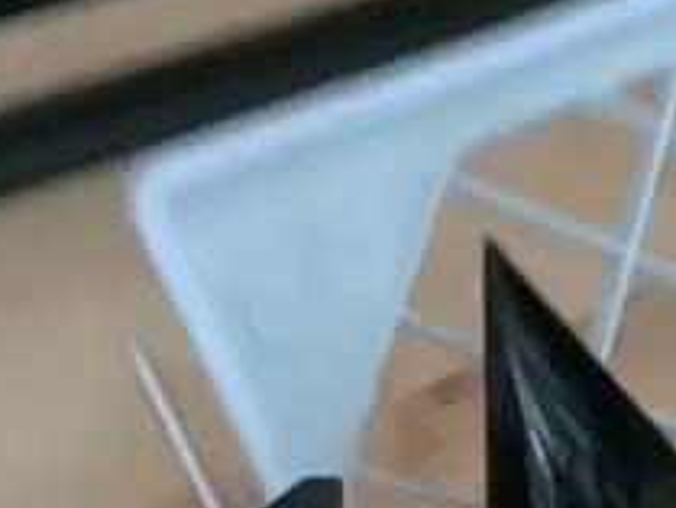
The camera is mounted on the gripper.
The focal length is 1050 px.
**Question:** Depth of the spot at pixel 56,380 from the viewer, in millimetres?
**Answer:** 288 millimetres.

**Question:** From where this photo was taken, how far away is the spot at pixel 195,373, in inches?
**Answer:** 11.7 inches.

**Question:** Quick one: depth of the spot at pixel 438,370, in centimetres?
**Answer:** 16.7 centimetres.

